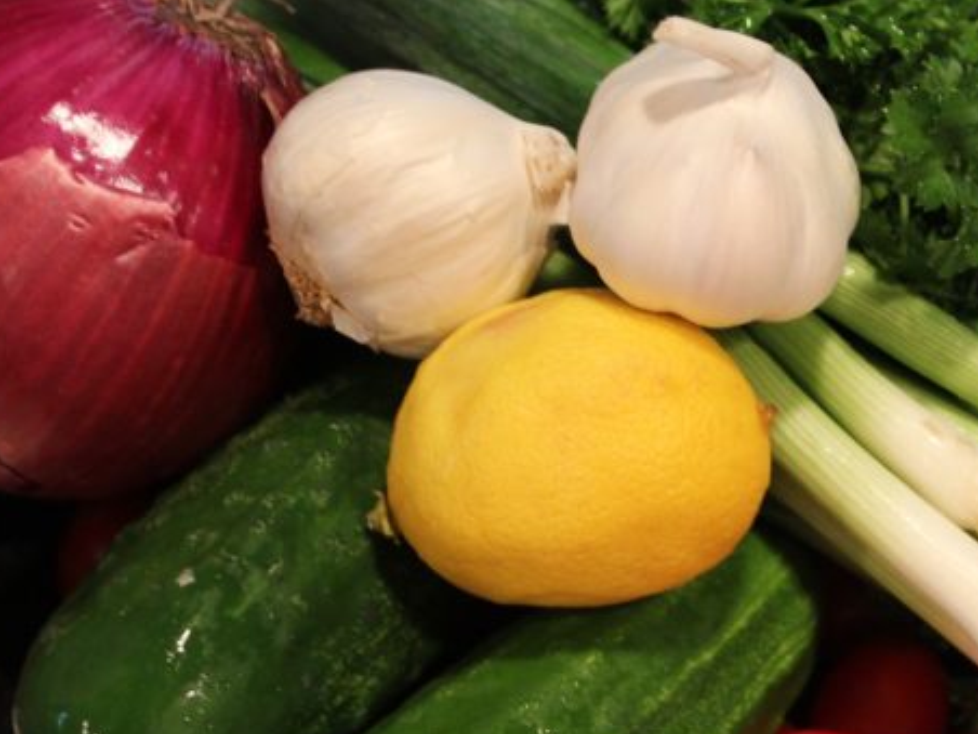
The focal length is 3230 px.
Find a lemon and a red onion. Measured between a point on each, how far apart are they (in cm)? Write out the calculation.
Lemon: at (578, 453), depth ≈ 58.2 cm
Red onion: at (53, 232), depth ≈ 60.4 cm
Offset in the image plane ≈ 10.8 cm
Depth offset = 60.4 - 58.2 = 2.2 cm
Distance = √(offset in the image plane² + depth offset²) = √(10.8² + 2.2²) = 11.0 cm
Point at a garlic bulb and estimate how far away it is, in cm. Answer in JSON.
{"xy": [712, 180], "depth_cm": 58.7}
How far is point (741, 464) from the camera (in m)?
0.60
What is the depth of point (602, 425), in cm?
58.4
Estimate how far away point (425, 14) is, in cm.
67.2
